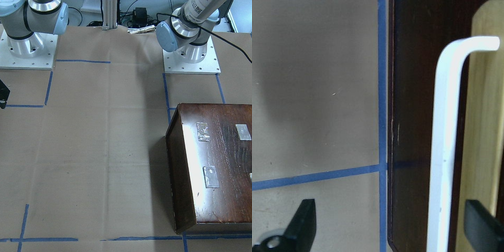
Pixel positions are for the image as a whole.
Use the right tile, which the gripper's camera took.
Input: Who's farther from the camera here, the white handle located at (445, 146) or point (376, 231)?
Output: point (376, 231)
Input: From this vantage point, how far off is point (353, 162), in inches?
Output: about 12.2 inches
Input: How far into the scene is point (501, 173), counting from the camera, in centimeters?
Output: about 14.4 centimeters
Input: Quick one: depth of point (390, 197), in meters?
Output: about 0.322 meters
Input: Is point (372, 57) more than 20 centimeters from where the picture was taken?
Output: yes
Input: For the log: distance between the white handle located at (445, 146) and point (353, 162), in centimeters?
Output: about 18.0 centimeters
